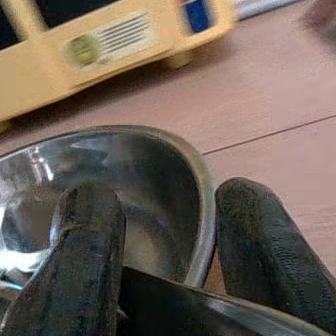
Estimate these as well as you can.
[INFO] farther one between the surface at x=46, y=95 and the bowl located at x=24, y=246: the surface at x=46, y=95
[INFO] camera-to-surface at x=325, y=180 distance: 157 millimetres
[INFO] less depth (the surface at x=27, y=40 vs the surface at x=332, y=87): the surface at x=332, y=87
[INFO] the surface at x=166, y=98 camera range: 266 millimetres
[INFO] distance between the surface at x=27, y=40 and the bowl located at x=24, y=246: 142 millimetres
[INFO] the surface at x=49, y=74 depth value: 266 millimetres
